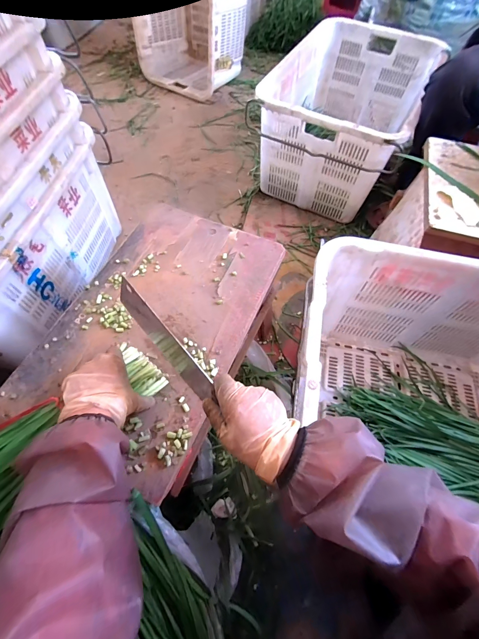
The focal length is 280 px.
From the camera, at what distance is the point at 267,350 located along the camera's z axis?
0.839 meters

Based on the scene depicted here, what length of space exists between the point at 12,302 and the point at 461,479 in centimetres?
106.6

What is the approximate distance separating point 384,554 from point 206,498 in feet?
1.569

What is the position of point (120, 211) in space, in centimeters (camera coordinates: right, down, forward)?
(-46.7, -42.2, 109.1)

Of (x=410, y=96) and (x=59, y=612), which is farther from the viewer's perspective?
(x=410, y=96)

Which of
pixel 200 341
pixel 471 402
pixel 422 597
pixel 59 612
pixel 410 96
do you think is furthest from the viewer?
pixel 410 96

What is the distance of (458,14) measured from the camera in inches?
42.44

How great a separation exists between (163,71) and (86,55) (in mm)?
575

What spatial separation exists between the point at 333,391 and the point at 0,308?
0.819 meters

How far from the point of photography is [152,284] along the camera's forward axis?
530 millimetres

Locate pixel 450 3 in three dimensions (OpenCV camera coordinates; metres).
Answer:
(0.804, -1.204, 1.062)

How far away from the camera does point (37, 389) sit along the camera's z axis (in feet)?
1.445

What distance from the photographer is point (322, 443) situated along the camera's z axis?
0.261 m

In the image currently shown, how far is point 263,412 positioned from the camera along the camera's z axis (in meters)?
0.286

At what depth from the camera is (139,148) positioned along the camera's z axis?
4.098 feet

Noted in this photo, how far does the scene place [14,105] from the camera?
1.778 ft

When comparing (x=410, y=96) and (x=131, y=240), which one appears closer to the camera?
(x=131, y=240)

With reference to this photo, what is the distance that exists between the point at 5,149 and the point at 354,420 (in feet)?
2.527

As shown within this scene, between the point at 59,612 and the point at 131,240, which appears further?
the point at 131,240

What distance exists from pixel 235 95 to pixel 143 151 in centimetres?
64.8

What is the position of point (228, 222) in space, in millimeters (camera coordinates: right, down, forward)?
(-44, -377, 1078)

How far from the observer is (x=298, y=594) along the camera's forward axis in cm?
59.0

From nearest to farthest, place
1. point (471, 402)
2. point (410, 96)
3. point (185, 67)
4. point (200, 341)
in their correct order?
point (200, 341)
point (471, 402)
point (410, 96)
point (185, 67)
